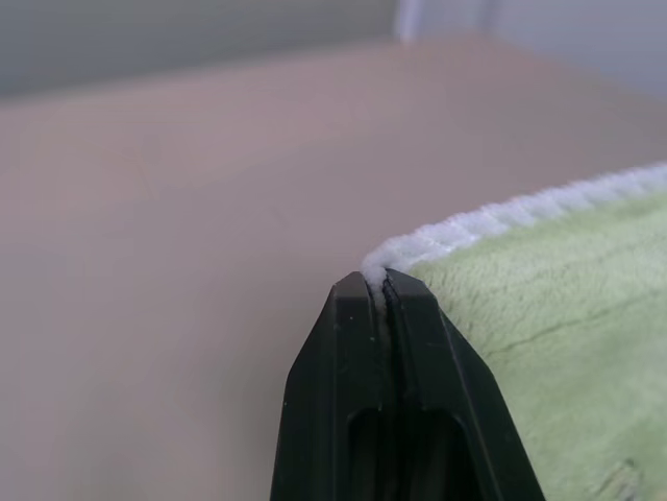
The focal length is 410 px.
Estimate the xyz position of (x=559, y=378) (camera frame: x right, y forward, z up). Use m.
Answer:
(0.056, 0.101, -0.031)

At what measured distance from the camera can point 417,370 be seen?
0.062 meters

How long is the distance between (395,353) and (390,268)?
31mm

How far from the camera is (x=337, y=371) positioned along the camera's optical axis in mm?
62

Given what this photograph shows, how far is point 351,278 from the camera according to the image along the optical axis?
9.2cm

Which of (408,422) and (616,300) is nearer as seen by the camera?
(408,422)

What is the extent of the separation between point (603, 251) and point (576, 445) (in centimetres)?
5.1

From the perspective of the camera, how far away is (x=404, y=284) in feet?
0.277

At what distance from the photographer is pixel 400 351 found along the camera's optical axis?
6.7cm

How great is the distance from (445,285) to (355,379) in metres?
0.042

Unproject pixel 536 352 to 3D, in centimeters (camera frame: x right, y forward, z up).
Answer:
(4.9, 9.8, -2.4)

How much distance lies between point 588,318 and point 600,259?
0.056 feet

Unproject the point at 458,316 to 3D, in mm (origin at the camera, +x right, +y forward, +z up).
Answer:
(28, 93, -15)

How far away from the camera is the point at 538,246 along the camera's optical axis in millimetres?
105

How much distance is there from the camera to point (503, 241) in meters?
0.103

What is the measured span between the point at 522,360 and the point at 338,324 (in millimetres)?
53

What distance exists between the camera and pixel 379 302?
8.1 centimetres

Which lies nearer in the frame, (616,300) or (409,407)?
(409,407)

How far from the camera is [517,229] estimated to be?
106 millimetres
